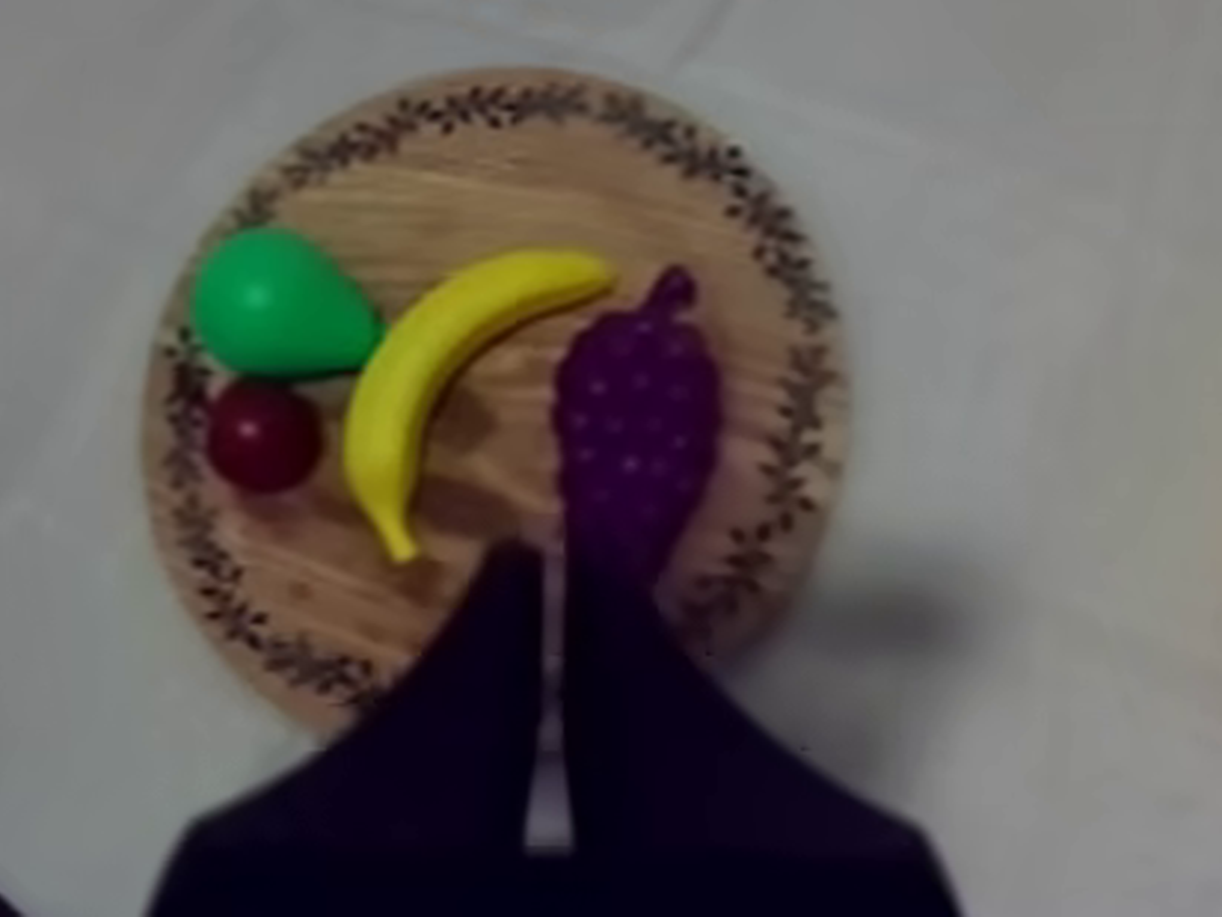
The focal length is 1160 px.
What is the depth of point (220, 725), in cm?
44.8
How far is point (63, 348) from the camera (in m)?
0.52
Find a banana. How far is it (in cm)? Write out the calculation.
Position in the image: (505, 292)
Edges: (360, 499), (541, 250)
Size in the image = sqrt((541 - 360)^2 + (499 - 250)^2) = 308 px
True size: about 12.5 cm
Depth = focal length * true size / size in the image = 1160 * 12.5 / 308 = 47.1 cm
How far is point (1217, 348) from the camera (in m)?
0.45
